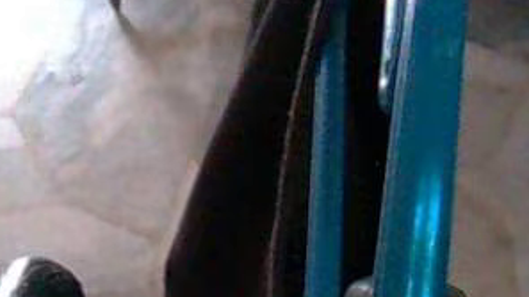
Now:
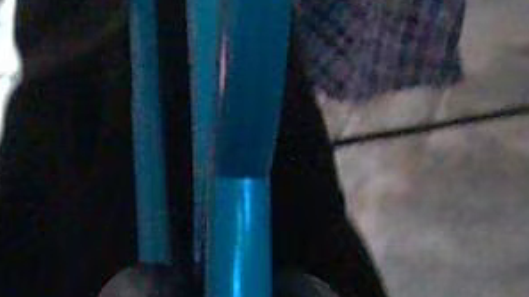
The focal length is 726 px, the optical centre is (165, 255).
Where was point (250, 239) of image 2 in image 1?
moved
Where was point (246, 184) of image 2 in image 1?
moved
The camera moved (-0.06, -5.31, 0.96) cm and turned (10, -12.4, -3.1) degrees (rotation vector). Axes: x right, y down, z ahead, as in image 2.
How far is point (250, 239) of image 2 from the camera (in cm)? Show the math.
Match in image 1: it moved, so can't triangulate
Depth ≈ 7.2 cm
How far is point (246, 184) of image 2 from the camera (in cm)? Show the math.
Match in image 1: it moved, so can't triangulate
Depth ≈ 7.3 cm
